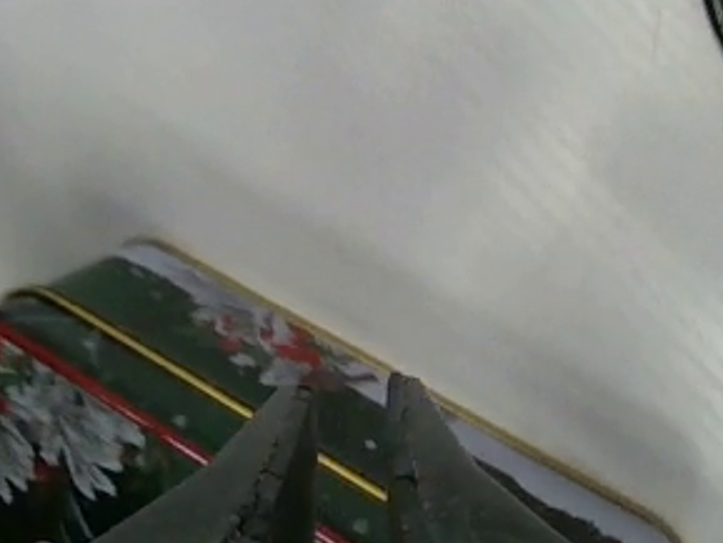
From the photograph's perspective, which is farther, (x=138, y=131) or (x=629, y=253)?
(x=138, y=131)

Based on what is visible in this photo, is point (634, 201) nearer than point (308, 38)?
Yes

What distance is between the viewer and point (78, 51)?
0.850 feet

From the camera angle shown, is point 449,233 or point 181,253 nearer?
point 449,233

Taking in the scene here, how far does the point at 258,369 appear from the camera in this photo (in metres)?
0.23

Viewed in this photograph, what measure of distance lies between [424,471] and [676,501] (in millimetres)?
142

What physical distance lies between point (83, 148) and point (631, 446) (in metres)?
0.16

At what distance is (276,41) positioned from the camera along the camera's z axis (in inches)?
9.15

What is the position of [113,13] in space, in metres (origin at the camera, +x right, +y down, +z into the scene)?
(-0.062, -0.065, 0.250)

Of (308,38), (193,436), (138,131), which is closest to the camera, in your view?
(193,436)

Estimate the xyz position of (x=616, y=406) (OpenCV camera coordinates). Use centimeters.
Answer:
(5.8, 3.1, 22.4)

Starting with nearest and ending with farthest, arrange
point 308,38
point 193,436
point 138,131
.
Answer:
point 193,436, point 308,38, point 138,131

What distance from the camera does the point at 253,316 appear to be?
24.7cm

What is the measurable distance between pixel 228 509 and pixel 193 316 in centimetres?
14.5

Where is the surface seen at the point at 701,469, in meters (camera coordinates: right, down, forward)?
(0.076, 0.044, 0.219)

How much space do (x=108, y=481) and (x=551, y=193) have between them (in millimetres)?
115

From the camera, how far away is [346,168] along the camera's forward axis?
235 millimetres

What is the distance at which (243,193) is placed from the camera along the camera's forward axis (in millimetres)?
250

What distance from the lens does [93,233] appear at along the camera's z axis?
27.7 cm

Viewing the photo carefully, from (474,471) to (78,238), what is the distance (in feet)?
0.66

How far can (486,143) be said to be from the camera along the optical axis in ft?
0.71

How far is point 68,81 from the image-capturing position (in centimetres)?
26.4

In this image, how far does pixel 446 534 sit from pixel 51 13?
21.4 cm
